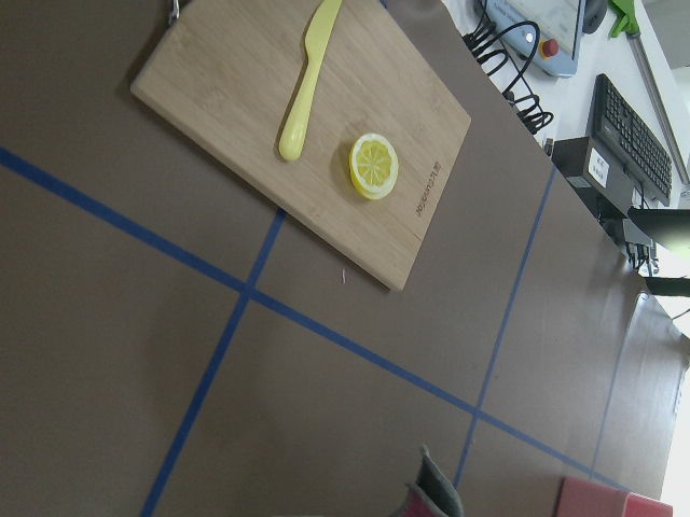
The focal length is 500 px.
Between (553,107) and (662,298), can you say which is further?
(662,298)

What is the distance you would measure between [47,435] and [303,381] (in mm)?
220

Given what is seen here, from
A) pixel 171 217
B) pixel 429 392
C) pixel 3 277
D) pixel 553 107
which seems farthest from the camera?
pixel 553 107

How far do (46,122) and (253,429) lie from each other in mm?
301

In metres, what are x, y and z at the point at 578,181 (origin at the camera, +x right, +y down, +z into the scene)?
(0.440, -0.152, 0.948)

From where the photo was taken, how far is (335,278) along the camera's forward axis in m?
0.515

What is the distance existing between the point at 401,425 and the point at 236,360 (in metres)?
0.238

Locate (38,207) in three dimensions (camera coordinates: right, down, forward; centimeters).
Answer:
(-21.2, -3.7, 34.5)

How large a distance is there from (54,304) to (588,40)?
3.649 ft

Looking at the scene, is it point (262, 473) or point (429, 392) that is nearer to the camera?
point (262, 473)

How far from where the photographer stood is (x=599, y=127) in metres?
1.054

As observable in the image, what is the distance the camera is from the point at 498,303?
701 mm

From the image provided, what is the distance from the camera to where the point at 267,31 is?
43.4 centimetres

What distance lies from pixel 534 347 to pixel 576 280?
162mm

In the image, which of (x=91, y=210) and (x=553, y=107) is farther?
(x=553, y=107)

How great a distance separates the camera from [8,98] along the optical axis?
331 mm

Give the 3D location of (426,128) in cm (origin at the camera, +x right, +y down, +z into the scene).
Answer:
(9.2, -15.1, 57.0)

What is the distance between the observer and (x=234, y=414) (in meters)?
0.447

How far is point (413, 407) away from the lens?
1.957 ft

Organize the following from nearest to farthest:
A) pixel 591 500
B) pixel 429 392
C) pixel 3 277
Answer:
pixel 3 277, pixel 429 392, pixel 591 500

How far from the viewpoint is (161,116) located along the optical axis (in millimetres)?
395

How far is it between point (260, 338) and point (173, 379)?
8.5 centimetres

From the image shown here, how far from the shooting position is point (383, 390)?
56.4cm
